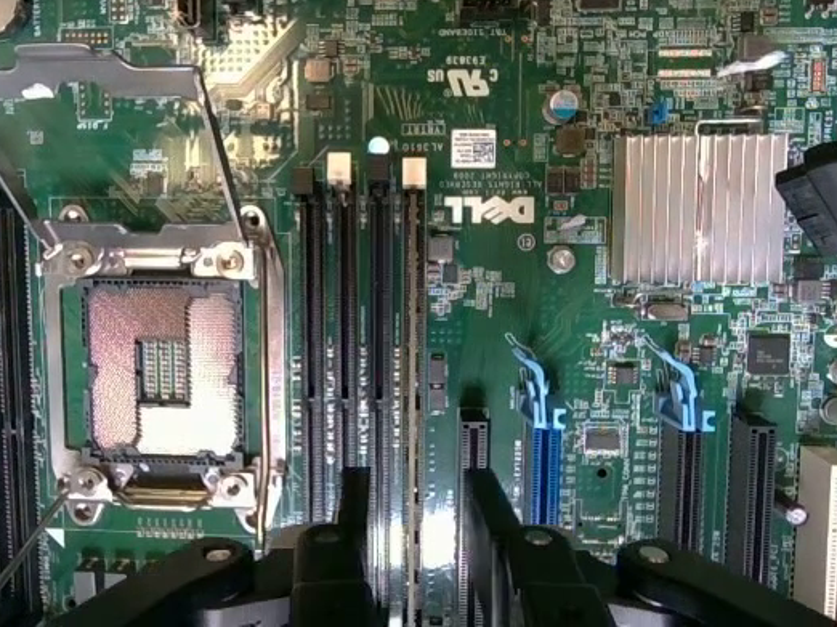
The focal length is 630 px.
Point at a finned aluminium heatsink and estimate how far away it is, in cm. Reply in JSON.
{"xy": [696, 201], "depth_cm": 17.5}
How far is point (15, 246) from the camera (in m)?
0.195
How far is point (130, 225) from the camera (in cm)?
19.6
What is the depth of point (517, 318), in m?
0.191
